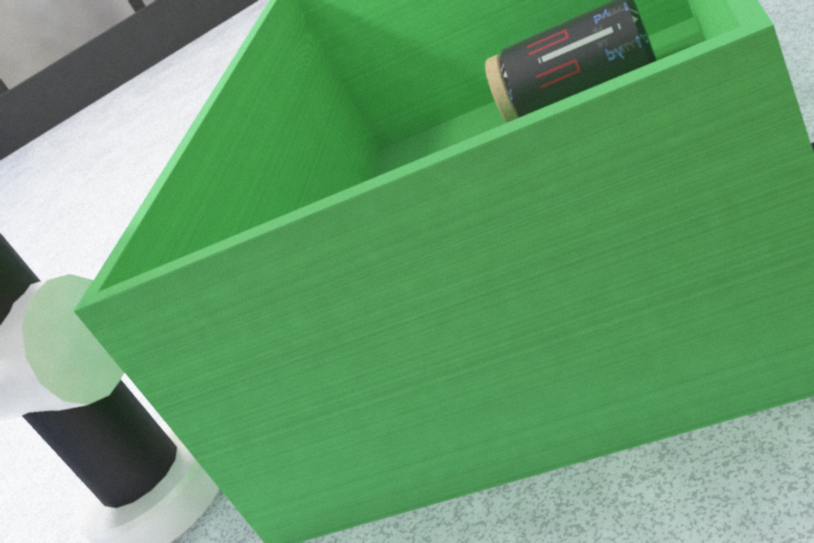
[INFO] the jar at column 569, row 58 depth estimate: 910 millimeters
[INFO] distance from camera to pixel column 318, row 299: 538 millimeters
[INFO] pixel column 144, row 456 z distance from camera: 719 millimeters
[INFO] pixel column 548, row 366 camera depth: 550 millimeters
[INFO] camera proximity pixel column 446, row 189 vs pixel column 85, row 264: Pixel column 446, row 189
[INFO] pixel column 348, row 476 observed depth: 614 millimeters
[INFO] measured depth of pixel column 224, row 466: 619 millimeters
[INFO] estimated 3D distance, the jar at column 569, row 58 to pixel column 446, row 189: 465 millimeters
